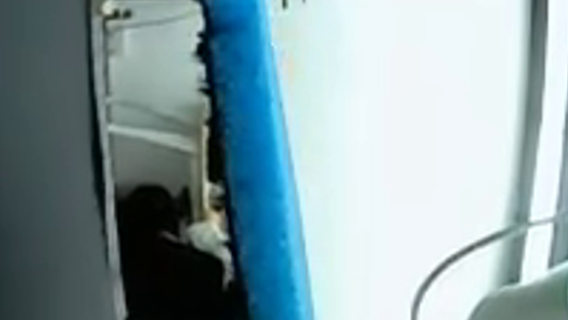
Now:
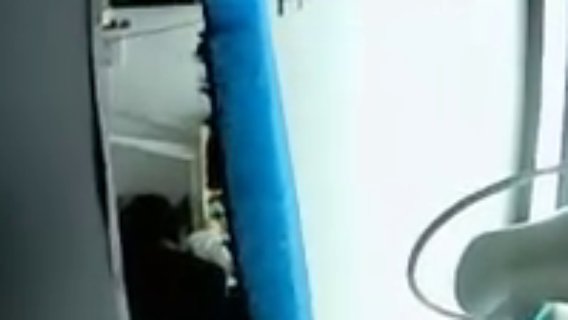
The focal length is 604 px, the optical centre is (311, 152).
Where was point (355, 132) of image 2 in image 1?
[357, 127]
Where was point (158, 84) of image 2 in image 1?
[161, 75]
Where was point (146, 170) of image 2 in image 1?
[148, 160]
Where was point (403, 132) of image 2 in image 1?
[405, 128]
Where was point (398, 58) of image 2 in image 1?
[401, 54]
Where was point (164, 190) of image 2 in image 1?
[164, 181]
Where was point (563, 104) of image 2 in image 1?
[566, 103]
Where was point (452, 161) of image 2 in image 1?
[457, 159]
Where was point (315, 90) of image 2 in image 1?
[317, 84]
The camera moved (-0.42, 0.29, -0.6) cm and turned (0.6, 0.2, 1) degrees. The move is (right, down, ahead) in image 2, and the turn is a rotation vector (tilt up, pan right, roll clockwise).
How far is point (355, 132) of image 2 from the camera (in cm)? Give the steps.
Same point in image 1: (357, 127)
Lens distortion: small
Corrected for the turn = (357, 127) rotated by (-0.6, -0.2, -1) degrees = (354, 133)
Parallax in x = 354 - 355 = -1 px, too small to triangulate
Estimated depth ≈ 319.6 cm
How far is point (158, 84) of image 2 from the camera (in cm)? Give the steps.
Same point in image 1: (161, 75)
Lens distortion: small
Corrected for the turn = (161, 75) rotated by (-0.6, -0.2, -1) degrees = (158, 84)
Parallax in x = 158 - 158 = 0 px, too small to triangulate
Estimated depth ≈ 307.8 cm
